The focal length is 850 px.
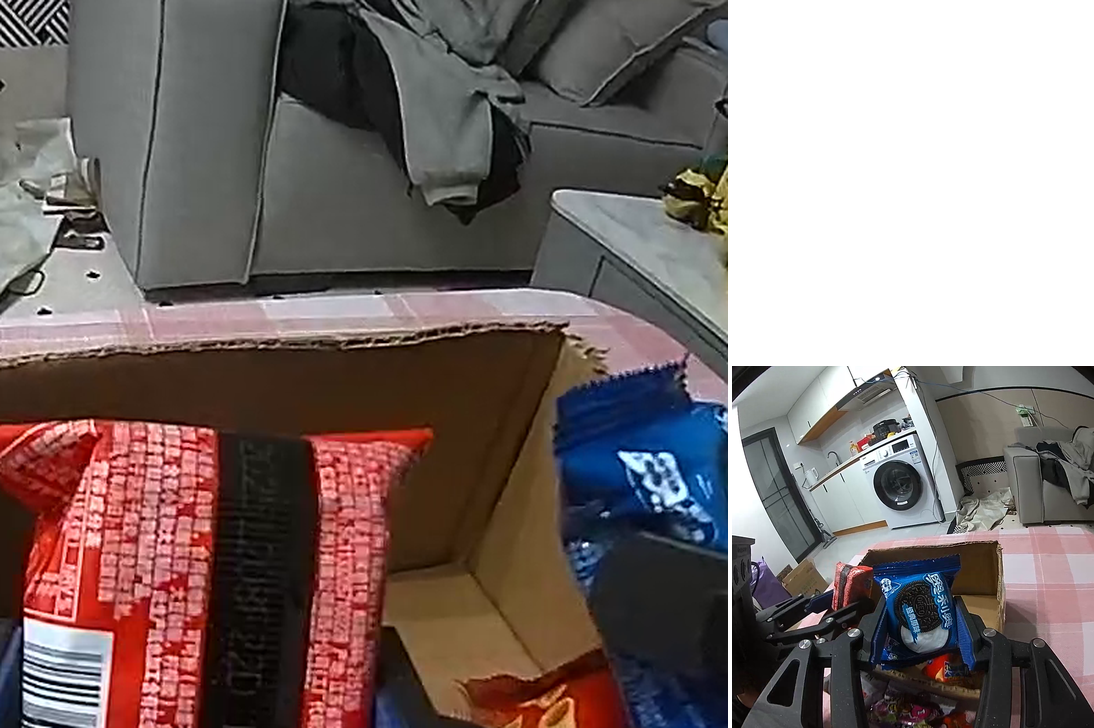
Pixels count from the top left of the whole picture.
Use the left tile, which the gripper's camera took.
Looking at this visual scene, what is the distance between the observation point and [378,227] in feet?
5.98

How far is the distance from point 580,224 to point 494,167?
0.57 metres

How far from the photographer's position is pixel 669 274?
4.435ft

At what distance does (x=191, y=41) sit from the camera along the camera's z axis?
4.543ft

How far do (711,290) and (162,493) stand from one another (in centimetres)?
137.8

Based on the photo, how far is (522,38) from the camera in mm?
2488

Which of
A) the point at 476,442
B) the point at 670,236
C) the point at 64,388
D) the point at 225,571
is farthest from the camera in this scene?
the point at 670,236

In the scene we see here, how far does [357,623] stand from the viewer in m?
0.11

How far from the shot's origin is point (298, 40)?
5.028 ft

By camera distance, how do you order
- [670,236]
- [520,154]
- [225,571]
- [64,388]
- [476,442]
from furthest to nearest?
[520,154] → [670,236] → [476,442] → [64,388] → [225,571]

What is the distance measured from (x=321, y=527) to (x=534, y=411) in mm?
268

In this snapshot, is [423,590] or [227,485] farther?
[423,590]

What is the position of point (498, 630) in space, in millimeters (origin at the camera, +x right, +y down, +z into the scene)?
(66, 122, 382)

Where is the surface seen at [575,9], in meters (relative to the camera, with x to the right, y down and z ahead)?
(0.732, -1.149, 2.569)

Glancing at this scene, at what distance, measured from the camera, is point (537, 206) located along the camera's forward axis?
2.19 metres

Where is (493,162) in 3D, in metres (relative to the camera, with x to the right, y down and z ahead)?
(0.323, -0.484, 2.016)

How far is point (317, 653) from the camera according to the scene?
0.342 feet

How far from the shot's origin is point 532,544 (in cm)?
37.1

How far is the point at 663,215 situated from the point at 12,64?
6.351 feet

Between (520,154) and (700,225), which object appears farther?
(520,154)

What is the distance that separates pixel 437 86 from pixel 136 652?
187.6 cm

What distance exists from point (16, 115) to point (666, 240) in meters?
1.99

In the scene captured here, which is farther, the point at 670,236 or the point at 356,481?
the point at 670,236
